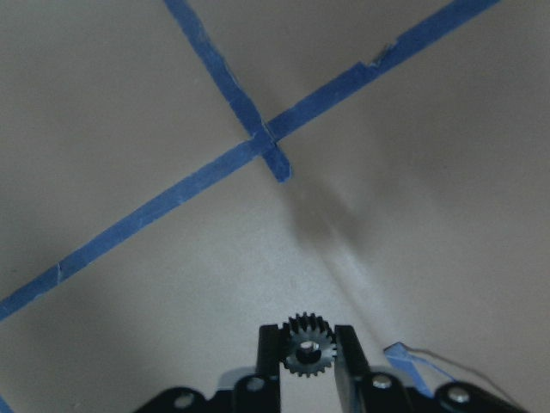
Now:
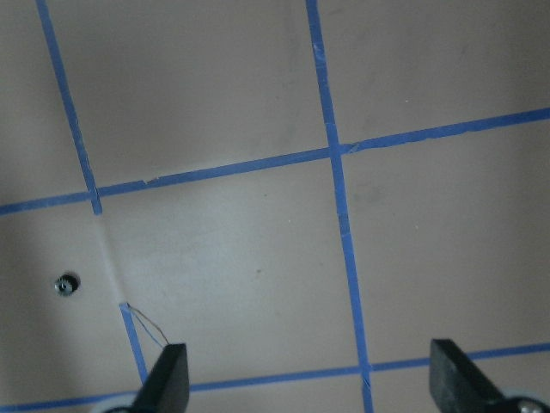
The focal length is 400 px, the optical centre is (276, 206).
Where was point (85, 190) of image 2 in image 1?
[244, 138]
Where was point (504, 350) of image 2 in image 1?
out of view
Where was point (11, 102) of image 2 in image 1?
[44, 17]
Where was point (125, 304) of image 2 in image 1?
[399, 346]
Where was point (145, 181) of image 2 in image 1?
[368, 62]
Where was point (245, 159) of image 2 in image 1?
out of view
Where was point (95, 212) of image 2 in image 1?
[279, 177]
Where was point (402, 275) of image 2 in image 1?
out of view
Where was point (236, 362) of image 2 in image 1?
out of view
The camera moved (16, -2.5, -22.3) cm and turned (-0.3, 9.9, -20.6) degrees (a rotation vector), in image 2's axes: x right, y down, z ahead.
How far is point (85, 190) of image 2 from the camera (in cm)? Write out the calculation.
Same point in image 1: (244, 138)
Lens distortion: small
Corrected for the turn = (244, 138) rotated by (0.3, -9.9, 20.6) degrees = (202, 115)
Disparity in x = 202 − 85 = 117 px
Pixels from centre = 202 − 276 = -74 px
Depth = (focal length × move right − pixels from centre × move ahead) / disparity = (400 × 16 − (-74) × (-22.3)) / 117 = (6400 − 1650.2) / 117 = 4749.8 / 117 = 40.6 cm
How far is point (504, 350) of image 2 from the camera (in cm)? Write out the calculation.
Same point in image 1: out of view, so can't triangulate
Depth by eye ≈ 42.0 cm
